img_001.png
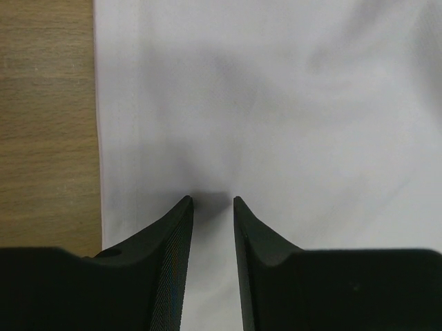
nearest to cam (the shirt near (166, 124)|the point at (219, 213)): shirt near (166, 124)
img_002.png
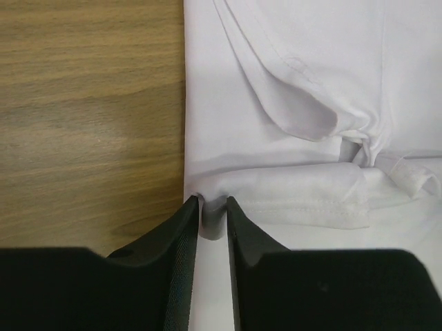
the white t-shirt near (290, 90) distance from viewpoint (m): 0.16
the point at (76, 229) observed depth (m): 0.16
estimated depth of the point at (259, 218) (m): 0.16
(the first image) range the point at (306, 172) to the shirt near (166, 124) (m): 0.09
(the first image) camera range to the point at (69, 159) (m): 0.13
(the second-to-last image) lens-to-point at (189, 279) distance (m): 0.17
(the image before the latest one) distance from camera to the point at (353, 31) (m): 0.15
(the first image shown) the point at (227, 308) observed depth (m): 0.18
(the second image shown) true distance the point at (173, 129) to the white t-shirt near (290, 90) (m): 0.07
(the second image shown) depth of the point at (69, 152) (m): 0.15
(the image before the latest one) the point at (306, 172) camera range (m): 0.17
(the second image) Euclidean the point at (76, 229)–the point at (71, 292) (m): 0.14
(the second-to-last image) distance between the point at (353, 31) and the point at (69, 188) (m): 0.17
